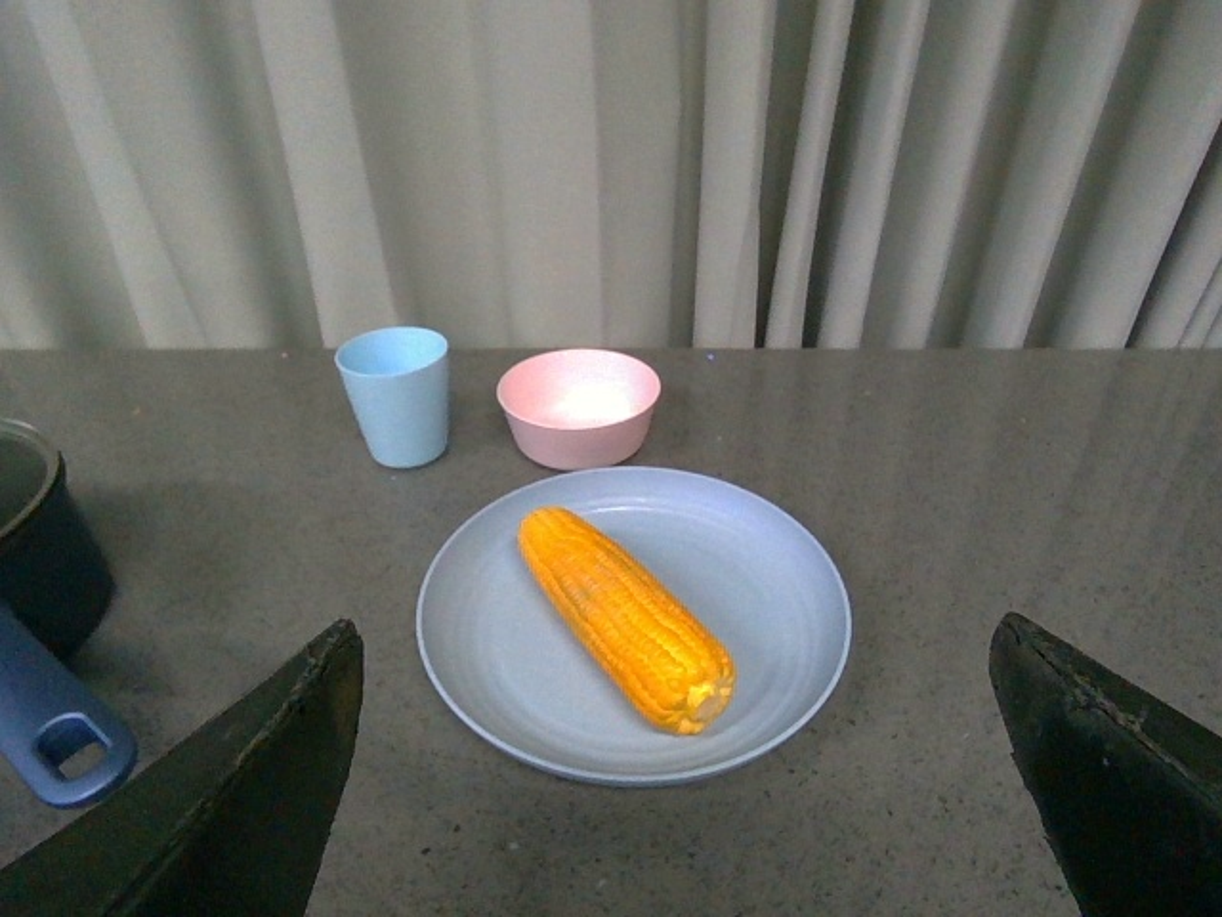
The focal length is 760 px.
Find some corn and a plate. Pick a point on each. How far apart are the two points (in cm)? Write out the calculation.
Corn: at (646, 640), depth ~ 35.3 cm
Plate: at (506, 663), depth ~ 39.4 cm
Gap in the image plane ~ 7.4 cm
Depth gap = 39.4 - 35.3 = 4.1 cm
Distance = sqrt(gap in the image plane**2 + depth gap**2) = sqrt(7.4**2 + 4.1**2) = 8.5 cm
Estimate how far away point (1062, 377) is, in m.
0.686
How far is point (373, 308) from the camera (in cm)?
70.9
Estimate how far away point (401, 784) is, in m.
0.343
